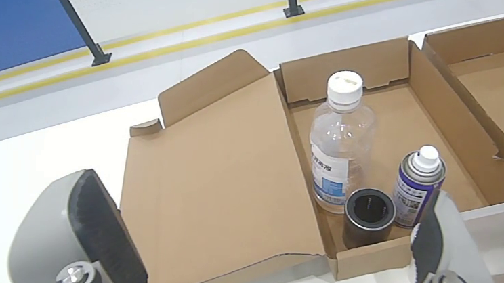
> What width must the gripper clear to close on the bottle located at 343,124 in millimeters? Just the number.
61
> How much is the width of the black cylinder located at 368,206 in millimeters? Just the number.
47
